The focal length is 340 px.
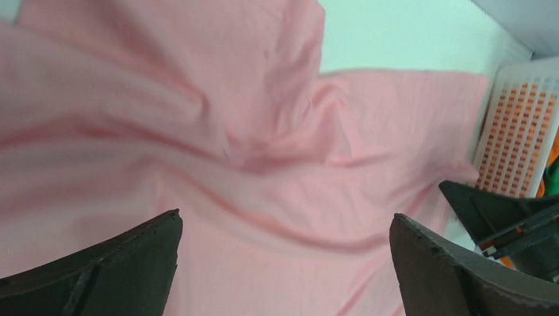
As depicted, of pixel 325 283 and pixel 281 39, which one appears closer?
pixel 281 39

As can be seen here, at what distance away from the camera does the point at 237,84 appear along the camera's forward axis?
0.207 metres

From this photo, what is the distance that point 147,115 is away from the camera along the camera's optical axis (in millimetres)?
178

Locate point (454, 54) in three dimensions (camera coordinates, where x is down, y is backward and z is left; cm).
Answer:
(-12.3, -38.7, -20.7)

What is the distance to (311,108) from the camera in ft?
0.836

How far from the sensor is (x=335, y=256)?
1.106ft

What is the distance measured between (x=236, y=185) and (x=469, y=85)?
377 millimetres

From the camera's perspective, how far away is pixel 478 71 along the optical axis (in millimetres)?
451

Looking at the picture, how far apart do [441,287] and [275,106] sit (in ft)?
0.540

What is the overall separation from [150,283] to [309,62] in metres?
0.178

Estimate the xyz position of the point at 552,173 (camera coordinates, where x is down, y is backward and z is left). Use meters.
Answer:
(0.023, -0.494, -0.423)

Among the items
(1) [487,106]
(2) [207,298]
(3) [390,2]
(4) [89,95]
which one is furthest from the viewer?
(1) [487,106]

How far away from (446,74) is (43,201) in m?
0.397

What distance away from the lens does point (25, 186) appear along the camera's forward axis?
0.153 m

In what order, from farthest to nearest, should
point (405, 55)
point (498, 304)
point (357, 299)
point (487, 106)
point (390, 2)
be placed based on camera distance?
point (487, 106) > point (357, 299) > point (405, 55) > point (390, 2) > point (498, 304)

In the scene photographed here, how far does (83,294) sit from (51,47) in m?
0.110

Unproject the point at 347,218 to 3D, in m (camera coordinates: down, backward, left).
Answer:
(0.060, -0.333, -0.068)

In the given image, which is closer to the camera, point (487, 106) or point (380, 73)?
point (380, 73)

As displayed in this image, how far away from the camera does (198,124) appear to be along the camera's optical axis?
0.199 metres

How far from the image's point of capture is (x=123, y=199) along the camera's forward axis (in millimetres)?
182

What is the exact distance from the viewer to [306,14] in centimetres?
22.6

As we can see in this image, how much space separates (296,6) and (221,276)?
0.623ft

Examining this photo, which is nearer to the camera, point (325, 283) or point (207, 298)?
point (207, 298)
